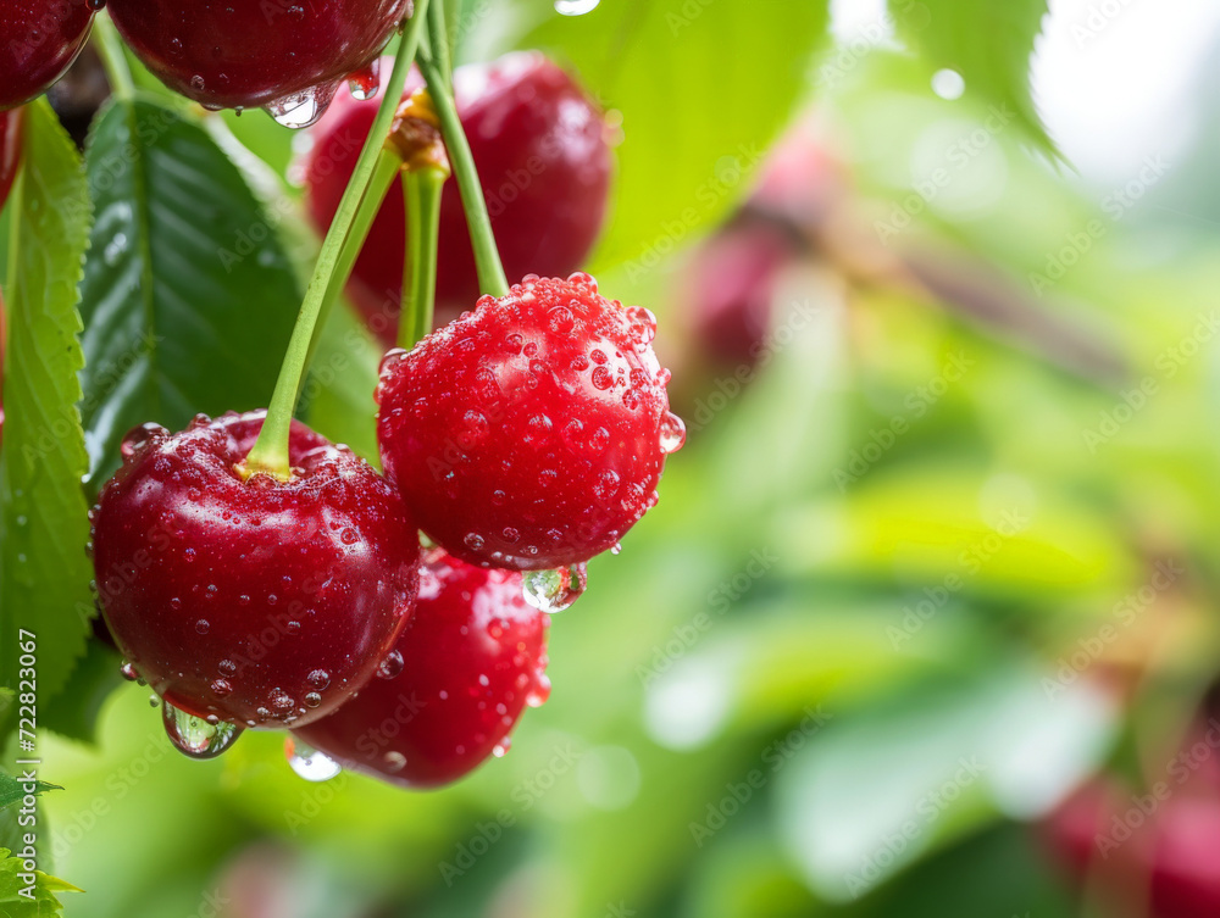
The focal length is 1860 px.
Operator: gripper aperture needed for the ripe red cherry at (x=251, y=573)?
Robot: 2.3 cm.
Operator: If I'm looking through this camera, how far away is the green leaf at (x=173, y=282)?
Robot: 16.0 cm.
